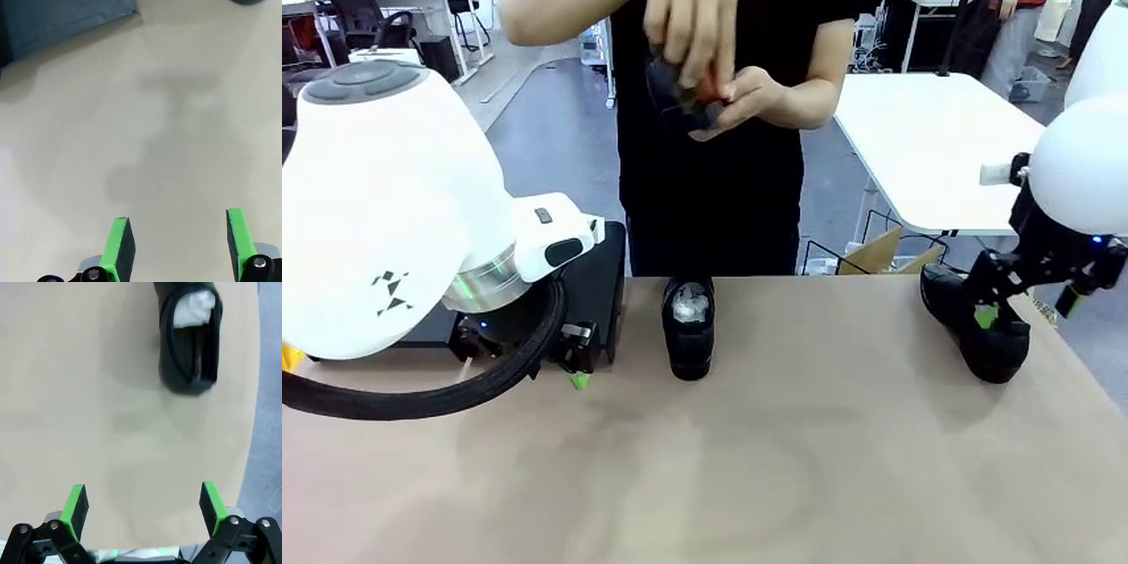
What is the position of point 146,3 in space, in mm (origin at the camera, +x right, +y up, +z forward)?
(3, 148, 291)

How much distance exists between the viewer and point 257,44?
28.4cm

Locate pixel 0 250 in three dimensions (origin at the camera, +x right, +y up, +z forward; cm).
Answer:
(-19.3, -14.4, 34.3)

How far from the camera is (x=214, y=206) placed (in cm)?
30.7

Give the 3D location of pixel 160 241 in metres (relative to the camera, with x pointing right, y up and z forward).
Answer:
(0.020, -0.114, 0.318)

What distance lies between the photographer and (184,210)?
12.25 inches

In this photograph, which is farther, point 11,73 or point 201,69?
point 11,73

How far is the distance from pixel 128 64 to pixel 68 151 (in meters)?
0.114

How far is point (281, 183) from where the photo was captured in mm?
297

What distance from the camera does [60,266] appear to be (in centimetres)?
33.5

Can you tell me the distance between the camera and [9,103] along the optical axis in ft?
1.046

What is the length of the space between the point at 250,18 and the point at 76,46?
0.192 metres

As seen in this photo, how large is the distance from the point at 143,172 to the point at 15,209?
0.553 feet

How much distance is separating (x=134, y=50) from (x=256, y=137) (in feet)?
0.522

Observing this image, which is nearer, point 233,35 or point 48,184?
point 233,35

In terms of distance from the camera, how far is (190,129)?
0.989 feet

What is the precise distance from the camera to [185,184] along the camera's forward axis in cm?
30.8

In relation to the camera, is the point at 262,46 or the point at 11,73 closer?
the point at 262,46

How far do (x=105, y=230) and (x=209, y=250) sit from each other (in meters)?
0.121

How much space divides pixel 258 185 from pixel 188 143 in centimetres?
9.2

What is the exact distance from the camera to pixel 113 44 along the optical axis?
0.983ft
